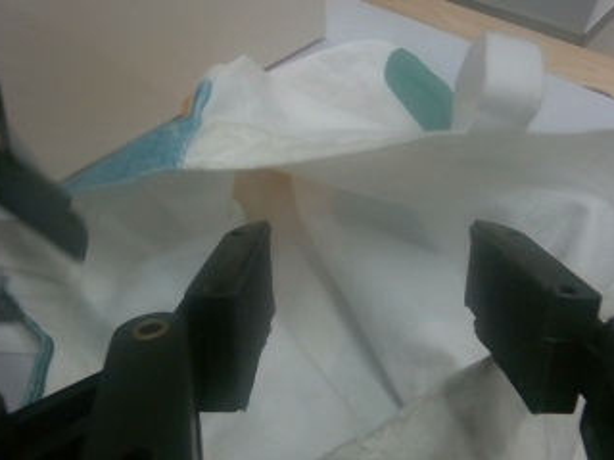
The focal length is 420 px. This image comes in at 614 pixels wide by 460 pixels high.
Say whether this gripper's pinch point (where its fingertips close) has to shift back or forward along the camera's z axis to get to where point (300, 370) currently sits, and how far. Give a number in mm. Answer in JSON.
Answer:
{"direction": "forward", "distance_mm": 96}

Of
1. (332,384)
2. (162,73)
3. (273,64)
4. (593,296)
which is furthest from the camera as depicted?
(273,64)

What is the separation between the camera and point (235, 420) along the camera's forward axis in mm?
196

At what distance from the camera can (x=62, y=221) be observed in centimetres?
16.6

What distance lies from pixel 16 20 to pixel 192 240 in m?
0.153

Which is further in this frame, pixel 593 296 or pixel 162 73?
pixel 162 73

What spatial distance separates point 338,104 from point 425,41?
0.162 meters

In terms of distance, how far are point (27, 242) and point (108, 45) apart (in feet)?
0.437

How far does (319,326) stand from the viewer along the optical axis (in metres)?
0.218

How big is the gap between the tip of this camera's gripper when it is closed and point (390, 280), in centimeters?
10.3

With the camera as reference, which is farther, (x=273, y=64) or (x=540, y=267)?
(x=273, y=64)

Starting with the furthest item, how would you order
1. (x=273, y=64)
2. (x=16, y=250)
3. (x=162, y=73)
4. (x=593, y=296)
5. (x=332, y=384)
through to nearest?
1. (x=273, y=64)
2. (x=162, y=73)
3. (x=16, y=250)
4. (x=332, y=384)
5. (x=593, y=296)

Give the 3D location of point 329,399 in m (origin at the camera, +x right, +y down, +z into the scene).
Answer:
(0.011, 0.081, 0.199)

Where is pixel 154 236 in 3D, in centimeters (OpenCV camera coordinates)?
(-8.8, 0.4, 24.9)

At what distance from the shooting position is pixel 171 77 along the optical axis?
318 mm

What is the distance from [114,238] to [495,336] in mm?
224

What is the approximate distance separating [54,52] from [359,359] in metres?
0.251

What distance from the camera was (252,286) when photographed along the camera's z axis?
8.2cm

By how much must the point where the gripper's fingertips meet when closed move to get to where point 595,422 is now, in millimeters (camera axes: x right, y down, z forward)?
(29, 24, -49)

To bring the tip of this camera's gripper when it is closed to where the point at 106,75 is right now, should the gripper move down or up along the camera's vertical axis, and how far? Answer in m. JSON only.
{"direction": "up", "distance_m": 0.109}

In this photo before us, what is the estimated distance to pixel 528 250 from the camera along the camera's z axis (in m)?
0.082

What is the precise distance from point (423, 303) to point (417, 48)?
0.928 ft

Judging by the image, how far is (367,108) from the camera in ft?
0.956

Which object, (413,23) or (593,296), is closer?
(593,296)

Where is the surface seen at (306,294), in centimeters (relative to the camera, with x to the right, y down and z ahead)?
(0.0, 3.5, 22.7)

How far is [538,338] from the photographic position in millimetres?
70

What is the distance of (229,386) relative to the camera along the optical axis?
7.4 cm
